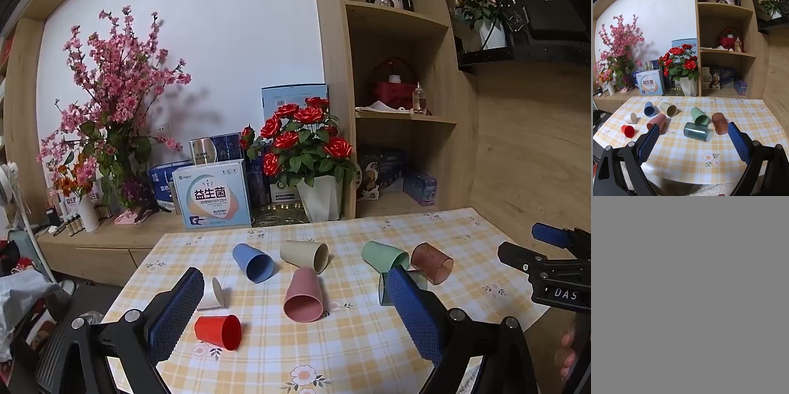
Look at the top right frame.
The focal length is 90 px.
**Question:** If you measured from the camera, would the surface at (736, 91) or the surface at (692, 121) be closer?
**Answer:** The surface at (692, 121).

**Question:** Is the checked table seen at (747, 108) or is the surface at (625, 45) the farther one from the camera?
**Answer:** The surface at (625, 45).

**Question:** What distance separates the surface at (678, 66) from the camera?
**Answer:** 58.7 cm.

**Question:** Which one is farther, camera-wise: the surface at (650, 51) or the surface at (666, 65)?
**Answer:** The surface at (650, 51).

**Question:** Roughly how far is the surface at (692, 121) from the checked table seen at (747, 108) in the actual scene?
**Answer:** 38.1 cm.

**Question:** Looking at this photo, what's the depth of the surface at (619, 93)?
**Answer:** 105.0 cm.

